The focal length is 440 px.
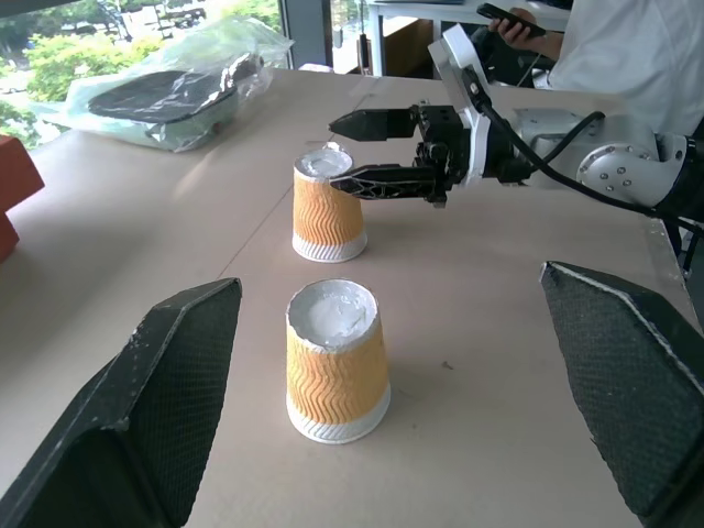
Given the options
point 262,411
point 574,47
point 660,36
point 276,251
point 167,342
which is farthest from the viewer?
point 574,47

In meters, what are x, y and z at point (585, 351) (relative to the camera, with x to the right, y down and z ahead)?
(0.045, 0.017, 0.084)

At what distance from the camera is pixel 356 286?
0.26 metres

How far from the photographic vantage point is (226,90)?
612 millimetres

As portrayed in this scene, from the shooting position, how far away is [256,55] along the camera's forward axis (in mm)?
714

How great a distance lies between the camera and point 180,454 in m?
0.07

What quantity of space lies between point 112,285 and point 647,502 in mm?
410

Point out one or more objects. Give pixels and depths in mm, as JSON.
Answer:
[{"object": "person", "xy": [600, 39], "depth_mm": 961}]

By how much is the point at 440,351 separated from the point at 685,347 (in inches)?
10.36

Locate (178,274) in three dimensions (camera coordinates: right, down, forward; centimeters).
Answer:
(-15.6, 0.9, 39.5)

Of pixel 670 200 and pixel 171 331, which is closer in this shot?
pixel 171 331

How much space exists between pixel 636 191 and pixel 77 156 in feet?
2.11

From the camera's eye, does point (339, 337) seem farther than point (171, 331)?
Yes

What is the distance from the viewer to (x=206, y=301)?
8.0 cm

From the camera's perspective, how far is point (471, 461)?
0.849 ft

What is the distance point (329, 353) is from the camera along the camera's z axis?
229 millimetres

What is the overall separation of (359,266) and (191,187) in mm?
244

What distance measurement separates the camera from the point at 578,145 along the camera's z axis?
0.32 meters
